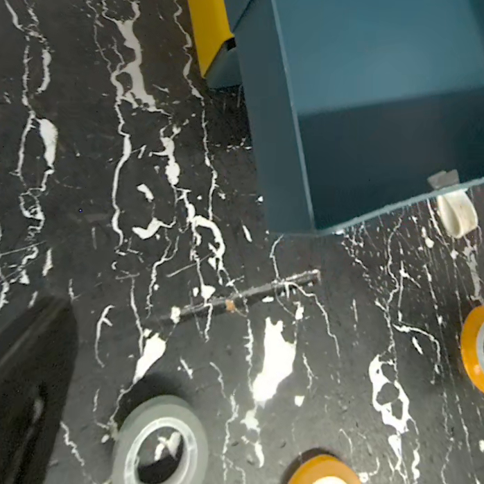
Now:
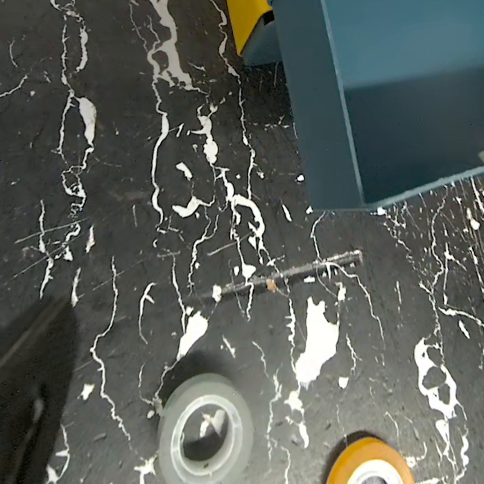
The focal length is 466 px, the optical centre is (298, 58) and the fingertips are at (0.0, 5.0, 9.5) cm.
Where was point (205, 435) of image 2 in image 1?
[160, 458]
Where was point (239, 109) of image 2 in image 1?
[202, 131]
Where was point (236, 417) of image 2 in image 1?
[192, 439]
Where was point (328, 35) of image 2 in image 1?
[284, 66]
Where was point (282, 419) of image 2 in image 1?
[238, 439]
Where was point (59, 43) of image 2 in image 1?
[21, 63]
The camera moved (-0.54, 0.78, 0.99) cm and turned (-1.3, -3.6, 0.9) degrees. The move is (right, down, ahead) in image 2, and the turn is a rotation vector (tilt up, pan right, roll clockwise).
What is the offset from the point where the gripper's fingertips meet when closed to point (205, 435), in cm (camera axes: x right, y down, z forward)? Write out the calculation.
In image 1: (160, 458)
Lens distortion: small
With the camera's turn undone = (160, 458) rotated by (1.3, 3.6, -0.9) degrees = (200, 436)
Disparity in x = 200 - 205 = -5 px, too small to triangulate
Depth ≈ 24.4 cm
Right of the camera ≈ -4.9 cm
Down from the camera ≈ 18.5 cm
From the fingertips = (right, down, depth) - fingertips = (-4.9, 18.5, 24.4) - (0.0, 5.0, 9.5) = (-4.9, 13.5, 14.9) cm
Would closing now pinch that exact spot? no
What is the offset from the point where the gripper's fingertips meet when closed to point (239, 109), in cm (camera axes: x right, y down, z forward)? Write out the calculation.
In image 1: (202, 131)
Lens distortion: small, but non-square pixels can throw off triangulation
Depth ≈ 30.5 cm
Right of the camera ≈ -3.9 cm
Down from the camera ≈ 3.1 cm
From the fingertips = (right, down, depth) - fingertips = (-3.9, 3.1, 30.5) - (0.0, 5.0, 9.5) = (-3.9, -1.9, 21.0) cm
Would closing now pinch that exact spot? no
